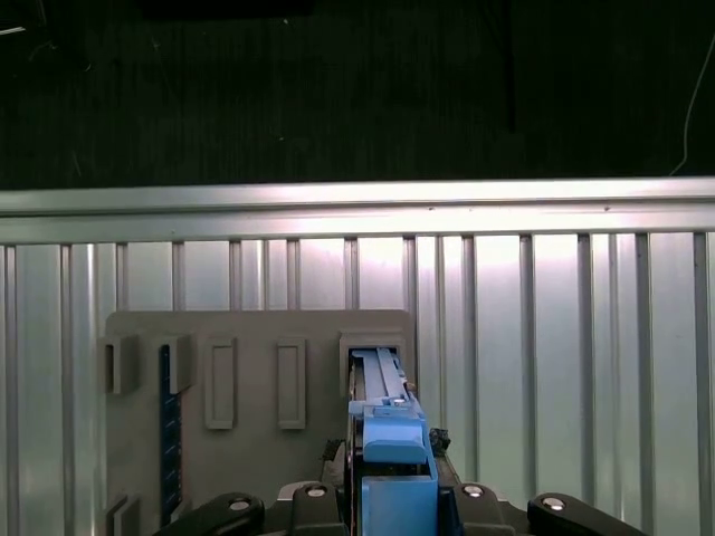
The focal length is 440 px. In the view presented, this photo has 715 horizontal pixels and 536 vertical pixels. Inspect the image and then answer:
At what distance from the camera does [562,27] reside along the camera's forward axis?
1114mm

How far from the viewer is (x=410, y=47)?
44.11 inches

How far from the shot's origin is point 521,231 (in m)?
0.30

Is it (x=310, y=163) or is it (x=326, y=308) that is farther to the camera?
(x=310, y=163)

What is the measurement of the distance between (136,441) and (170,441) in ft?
0.11

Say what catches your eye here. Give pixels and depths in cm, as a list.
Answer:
- fixture plate (257, 369): 29.0 cm
- disk (387, 430): 13.2 cm

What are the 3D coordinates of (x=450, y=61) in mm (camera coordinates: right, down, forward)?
(237, -538, 1119)

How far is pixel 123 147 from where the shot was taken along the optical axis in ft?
3.71

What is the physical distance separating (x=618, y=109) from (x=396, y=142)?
0.57 meters

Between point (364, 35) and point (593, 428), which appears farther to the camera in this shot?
point (364, 35)

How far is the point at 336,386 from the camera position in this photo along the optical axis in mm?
290

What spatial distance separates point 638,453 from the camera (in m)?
0.30

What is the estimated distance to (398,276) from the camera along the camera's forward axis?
11.82 inches

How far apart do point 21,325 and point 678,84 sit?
1.43 m

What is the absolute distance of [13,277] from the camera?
0.990ft

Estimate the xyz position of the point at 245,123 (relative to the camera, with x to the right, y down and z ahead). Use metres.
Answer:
(-0.287, -0.382, 1.125)

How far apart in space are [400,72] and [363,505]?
1.16 m
